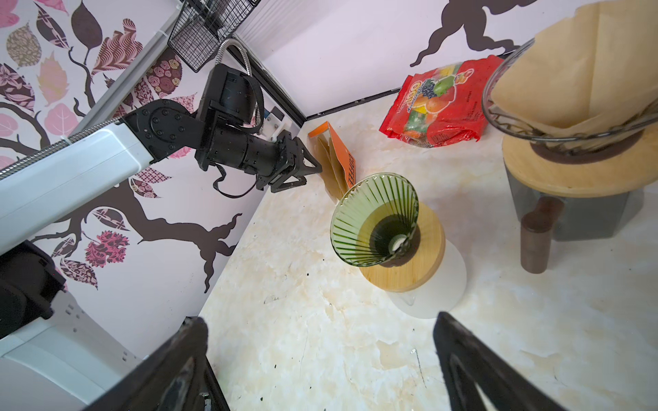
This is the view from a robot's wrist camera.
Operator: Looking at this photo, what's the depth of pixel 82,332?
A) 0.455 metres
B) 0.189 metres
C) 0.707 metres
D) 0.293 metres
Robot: D
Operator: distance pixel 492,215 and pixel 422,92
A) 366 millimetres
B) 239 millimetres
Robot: B
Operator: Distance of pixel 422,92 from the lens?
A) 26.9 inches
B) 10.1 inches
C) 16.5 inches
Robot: C
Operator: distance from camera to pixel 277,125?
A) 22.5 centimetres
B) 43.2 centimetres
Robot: B
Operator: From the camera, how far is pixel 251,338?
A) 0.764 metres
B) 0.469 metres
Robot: B
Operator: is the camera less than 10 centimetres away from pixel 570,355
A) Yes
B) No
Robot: B
